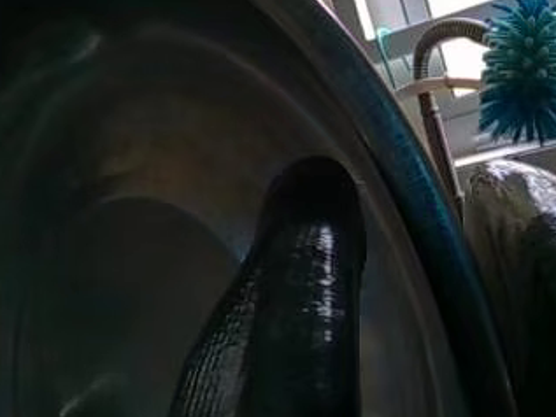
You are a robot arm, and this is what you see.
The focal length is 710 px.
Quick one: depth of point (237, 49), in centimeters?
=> ~12.8 cm.
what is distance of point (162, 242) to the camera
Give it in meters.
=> ~0.162 m.
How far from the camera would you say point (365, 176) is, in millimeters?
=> ~88 mm.
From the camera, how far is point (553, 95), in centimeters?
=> ~39.0 cm.
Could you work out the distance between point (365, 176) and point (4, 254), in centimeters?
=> ~13.8 cm.
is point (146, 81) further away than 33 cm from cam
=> No.
